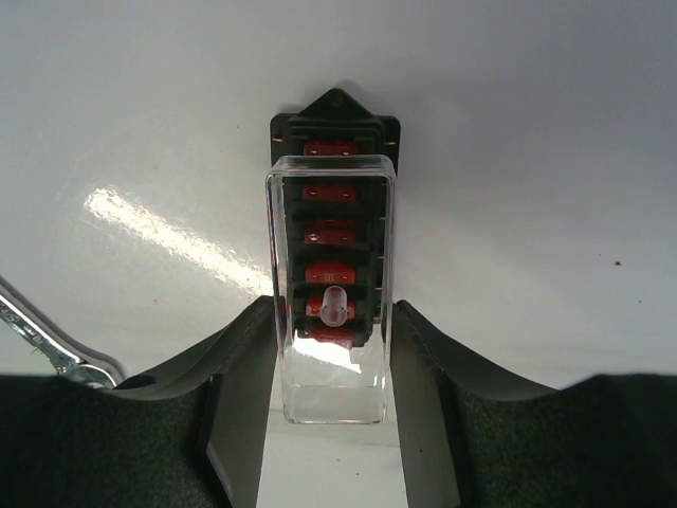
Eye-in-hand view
Report the depth value at the spot at 346,192.
Answer: The spot at 346,192 has a depth from the camera of 14.0 centimeters.
In this photo, does the spot at 250,193 lie less than 33 centimeters from the point the shot was taken from? Yes or no?
Answer: yes
Report the depth value at the spot at 302,119.
Answer: The scene depth at the spot at 302,119 is 15.3 centimeters.
